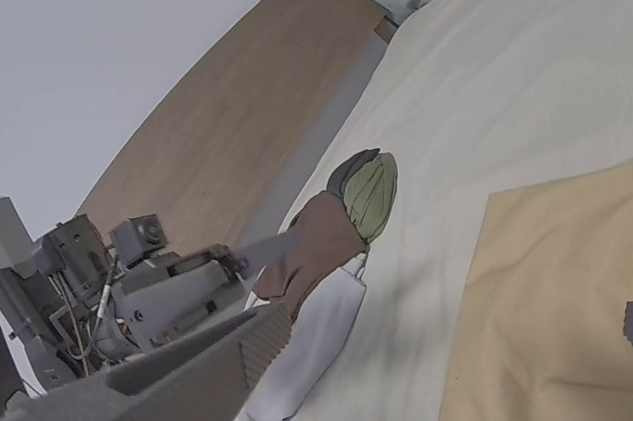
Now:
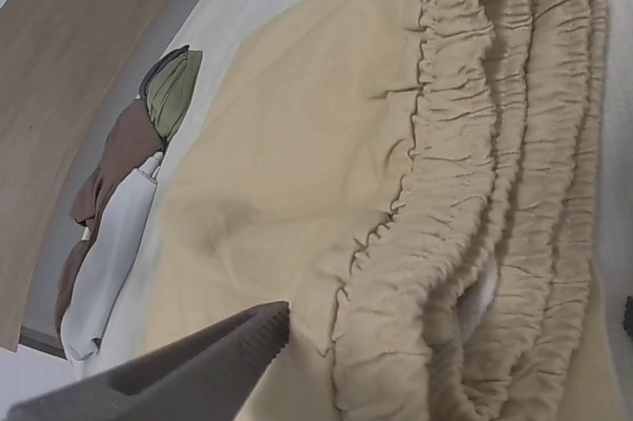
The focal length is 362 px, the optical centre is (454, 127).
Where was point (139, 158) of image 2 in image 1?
[342, 256]
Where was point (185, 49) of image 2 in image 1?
[376, 152]
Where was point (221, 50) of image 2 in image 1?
[423, 165]
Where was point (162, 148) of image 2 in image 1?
[364, 249]
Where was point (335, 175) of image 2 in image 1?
out of view
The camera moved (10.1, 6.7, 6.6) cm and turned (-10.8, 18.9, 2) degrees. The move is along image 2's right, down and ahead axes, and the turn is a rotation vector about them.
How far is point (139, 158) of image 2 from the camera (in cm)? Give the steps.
Same point in image 1: (342, 256)
Lens distortion: too large to triangulate
Estimated depth ~ 39.0 cm
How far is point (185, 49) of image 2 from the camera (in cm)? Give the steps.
Same point in image 1: (376, 152)
Lens distortion: too large to triangulate
Estimated depth ~ 51.7 cm
